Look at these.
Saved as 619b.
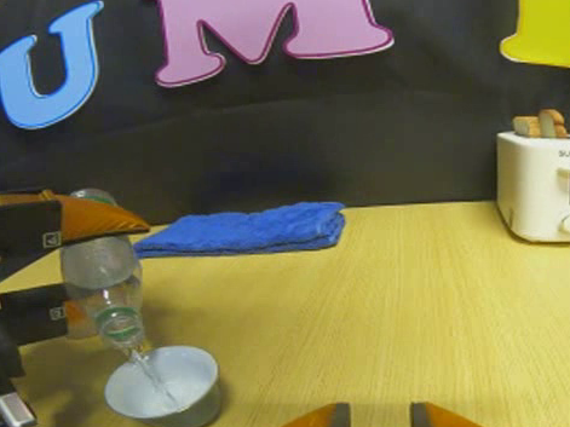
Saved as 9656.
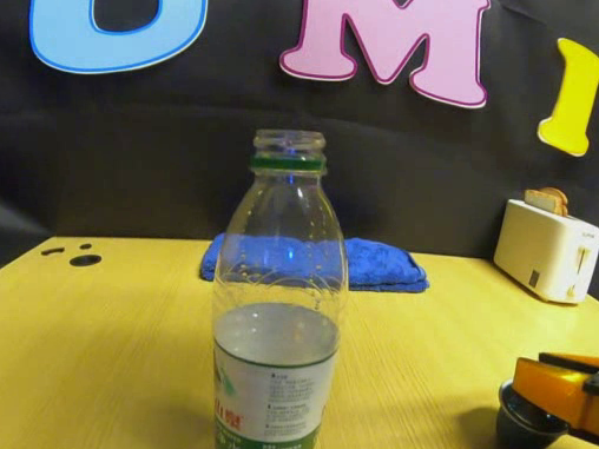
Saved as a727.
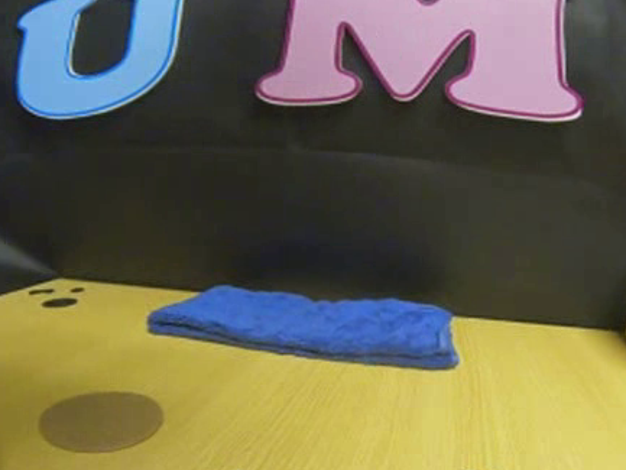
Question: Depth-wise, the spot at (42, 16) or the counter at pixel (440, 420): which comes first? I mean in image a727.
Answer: The counter at pixel (440, 420)

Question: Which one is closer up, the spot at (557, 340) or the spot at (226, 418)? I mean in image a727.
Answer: The spot at (226, 418)

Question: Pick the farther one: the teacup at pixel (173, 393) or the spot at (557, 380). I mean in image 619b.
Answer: The teacup at pixel (173, 393)

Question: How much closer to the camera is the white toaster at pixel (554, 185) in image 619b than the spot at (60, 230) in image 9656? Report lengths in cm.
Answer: 19.8 cm

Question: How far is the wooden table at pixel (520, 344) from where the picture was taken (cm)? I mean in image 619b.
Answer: Roughly 25.1 cm

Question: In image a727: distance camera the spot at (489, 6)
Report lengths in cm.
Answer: Roughly 47.9 cm

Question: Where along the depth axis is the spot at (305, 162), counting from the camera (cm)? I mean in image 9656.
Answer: Roughly 14.1 cm

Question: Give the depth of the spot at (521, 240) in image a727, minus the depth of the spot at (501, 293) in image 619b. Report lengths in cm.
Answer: 22.6 cm

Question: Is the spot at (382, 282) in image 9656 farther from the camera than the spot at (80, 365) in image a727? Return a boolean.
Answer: True

